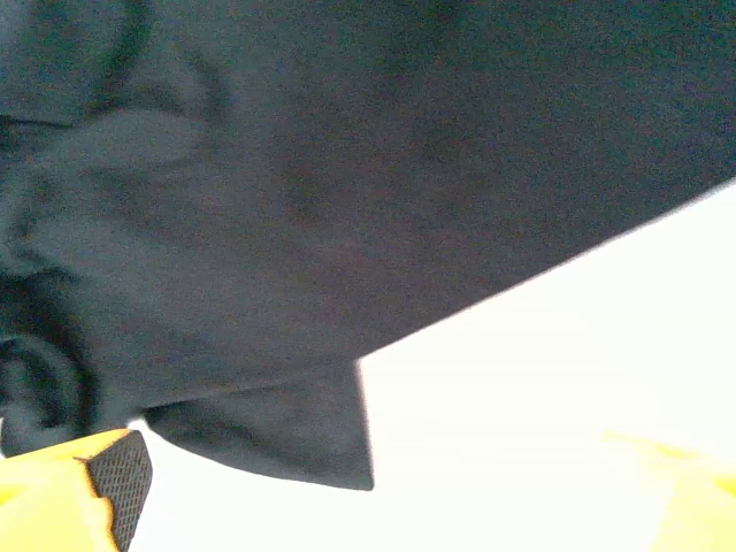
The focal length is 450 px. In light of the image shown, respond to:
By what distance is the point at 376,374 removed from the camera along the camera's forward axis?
204 millimetres

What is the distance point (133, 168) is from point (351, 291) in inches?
5.18

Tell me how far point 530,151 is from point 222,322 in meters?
0.16

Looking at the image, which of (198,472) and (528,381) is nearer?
(528,381)

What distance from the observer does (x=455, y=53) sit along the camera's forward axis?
0.555ft

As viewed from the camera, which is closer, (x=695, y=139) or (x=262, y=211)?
(x=695, y=139)

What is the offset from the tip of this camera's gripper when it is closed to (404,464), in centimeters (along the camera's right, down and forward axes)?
(1.6, 4.7, 10.9)

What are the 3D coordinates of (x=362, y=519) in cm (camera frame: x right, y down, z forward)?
(-0.3, 11.3, 21.3)

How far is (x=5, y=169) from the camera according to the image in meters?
0.24

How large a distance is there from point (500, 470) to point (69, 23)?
0.30 metres

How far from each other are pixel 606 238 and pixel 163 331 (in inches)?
8.50

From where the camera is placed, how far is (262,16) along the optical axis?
193 millimetres

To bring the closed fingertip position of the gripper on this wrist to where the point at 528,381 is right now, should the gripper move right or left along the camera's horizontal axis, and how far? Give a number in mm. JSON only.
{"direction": "right", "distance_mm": 63}

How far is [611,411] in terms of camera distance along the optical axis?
17.0cm

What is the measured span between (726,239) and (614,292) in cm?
3.8

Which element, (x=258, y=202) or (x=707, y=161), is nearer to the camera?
(x=707, y=161)

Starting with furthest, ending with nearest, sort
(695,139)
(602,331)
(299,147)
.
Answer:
(299,147), (602,331), (695,139)

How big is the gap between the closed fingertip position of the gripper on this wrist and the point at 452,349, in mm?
103

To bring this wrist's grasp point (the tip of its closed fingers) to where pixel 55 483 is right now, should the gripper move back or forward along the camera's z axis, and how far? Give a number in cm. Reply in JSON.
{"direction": "back", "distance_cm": 2.4}

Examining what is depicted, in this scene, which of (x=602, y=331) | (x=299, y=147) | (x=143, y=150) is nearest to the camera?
(x=602, y=331)

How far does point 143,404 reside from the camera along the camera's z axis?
0.25m

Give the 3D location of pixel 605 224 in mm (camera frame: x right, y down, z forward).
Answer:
(85, -20, 161)

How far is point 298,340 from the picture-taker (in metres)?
0.21

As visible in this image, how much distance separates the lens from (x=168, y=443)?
25.3cm

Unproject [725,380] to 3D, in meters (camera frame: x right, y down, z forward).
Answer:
(0.125, 0.035, 0.156)

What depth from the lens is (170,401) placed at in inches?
9.69

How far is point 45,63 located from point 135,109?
2.31 inches
